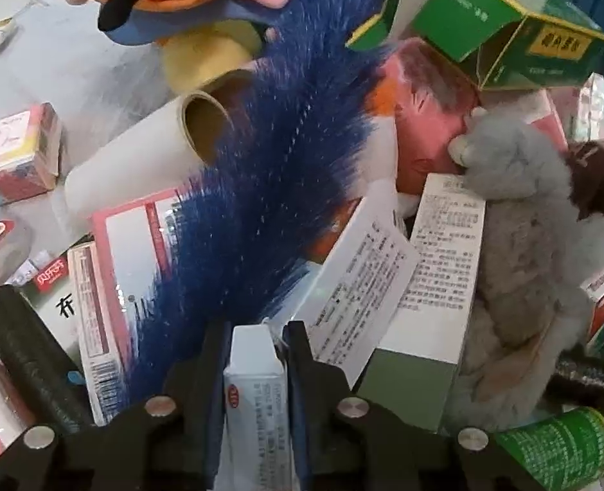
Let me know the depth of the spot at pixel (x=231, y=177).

14.9 cm

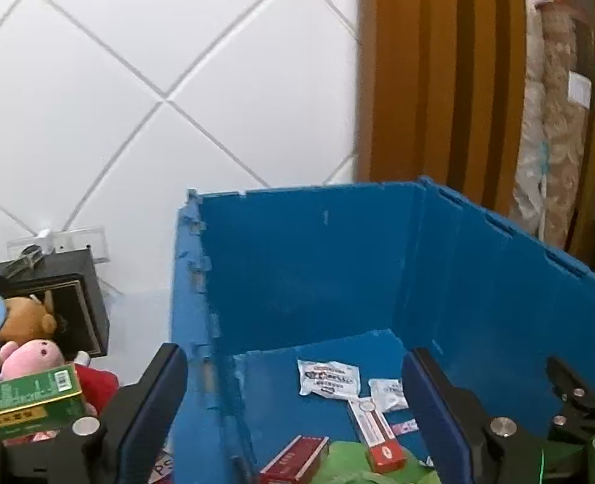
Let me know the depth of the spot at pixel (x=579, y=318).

31.8 cm

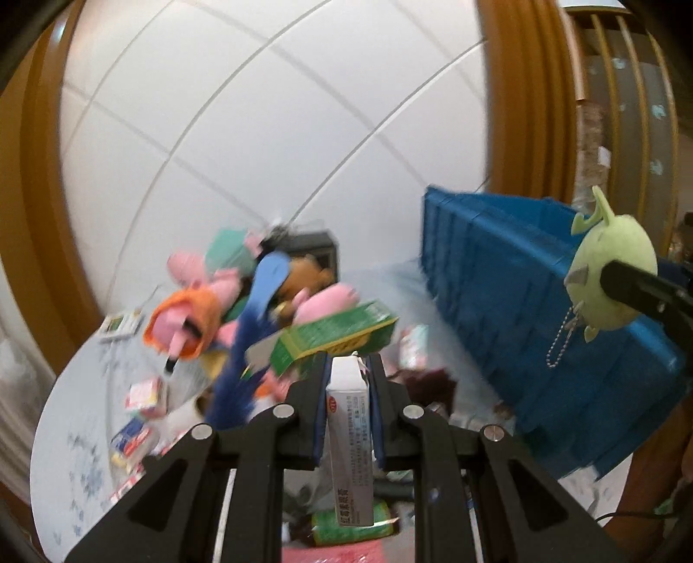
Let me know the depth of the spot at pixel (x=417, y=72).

59.6 cm

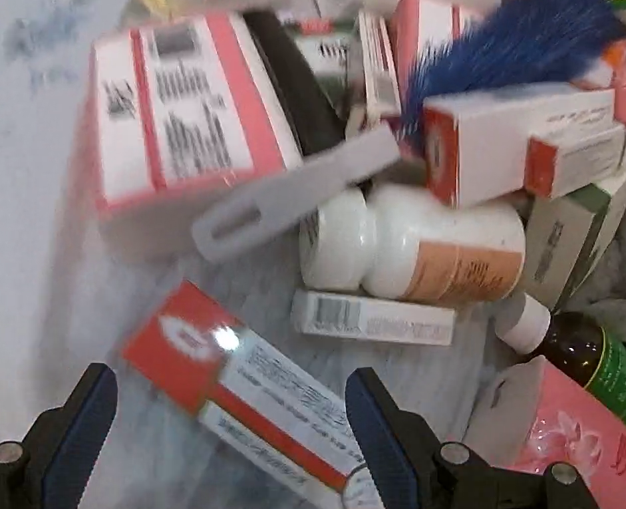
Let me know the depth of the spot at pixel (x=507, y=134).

15.2 cm

